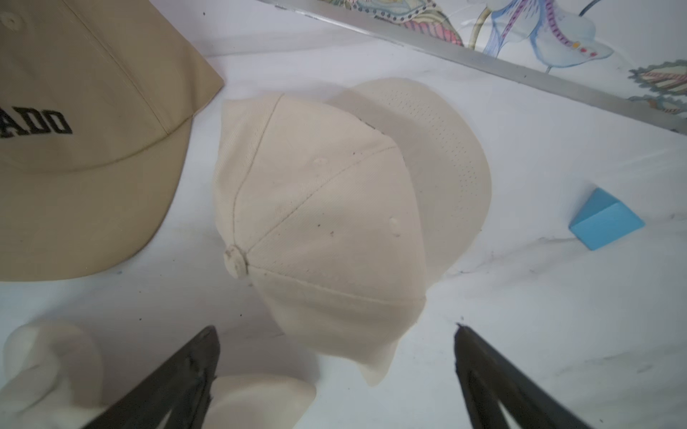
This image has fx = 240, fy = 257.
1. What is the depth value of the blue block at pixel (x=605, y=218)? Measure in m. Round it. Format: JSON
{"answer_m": 0.21}
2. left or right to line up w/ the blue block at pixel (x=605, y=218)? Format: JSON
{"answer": "right"}
